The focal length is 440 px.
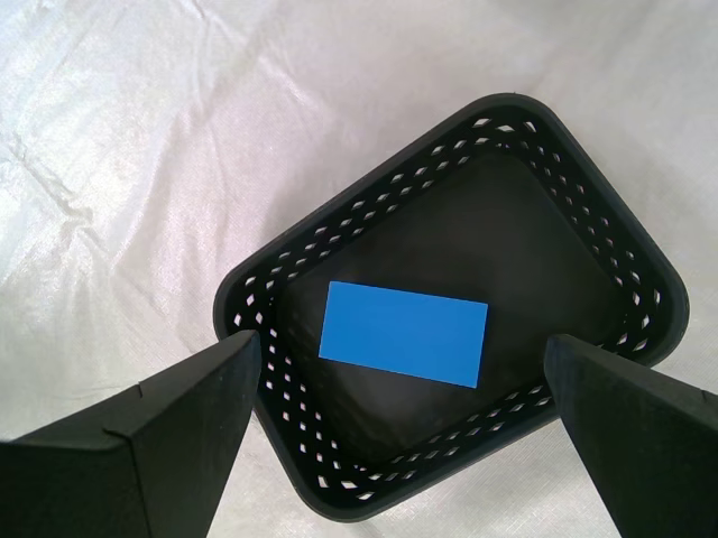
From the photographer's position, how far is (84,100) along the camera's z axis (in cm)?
34.0

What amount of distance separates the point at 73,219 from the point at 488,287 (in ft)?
1.026

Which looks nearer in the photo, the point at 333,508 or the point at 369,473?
the point at 333,508

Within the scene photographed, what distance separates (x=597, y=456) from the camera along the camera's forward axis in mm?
85

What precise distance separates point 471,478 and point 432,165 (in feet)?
0.575

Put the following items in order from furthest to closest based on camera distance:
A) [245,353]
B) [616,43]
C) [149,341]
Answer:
[149,341] → [616,43] → [245,353]

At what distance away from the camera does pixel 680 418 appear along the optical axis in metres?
0.066

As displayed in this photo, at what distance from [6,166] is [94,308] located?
15.3 centimetres

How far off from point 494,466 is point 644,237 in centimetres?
14.4

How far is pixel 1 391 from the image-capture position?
0.340 m

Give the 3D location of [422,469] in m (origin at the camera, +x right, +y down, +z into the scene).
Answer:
(0.028, 0.098, 0.214)

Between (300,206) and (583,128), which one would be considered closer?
(583,128)

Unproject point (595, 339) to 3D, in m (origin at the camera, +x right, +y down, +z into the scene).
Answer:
(0.125, 0.037, 0.236)

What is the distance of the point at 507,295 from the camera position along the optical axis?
247 millimetres

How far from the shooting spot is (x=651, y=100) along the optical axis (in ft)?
0.763

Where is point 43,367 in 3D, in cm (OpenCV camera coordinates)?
(-24.9, 7.4, 33.1)

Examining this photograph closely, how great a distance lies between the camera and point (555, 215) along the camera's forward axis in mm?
244

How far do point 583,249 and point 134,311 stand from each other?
0.301 m

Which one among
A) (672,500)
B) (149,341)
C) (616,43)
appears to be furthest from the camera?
(149,341)

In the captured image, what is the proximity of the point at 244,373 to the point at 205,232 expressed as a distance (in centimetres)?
23.0

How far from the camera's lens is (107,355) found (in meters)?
0.316

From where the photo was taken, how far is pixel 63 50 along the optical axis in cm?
35.0

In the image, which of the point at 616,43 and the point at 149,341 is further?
the point at 149,341
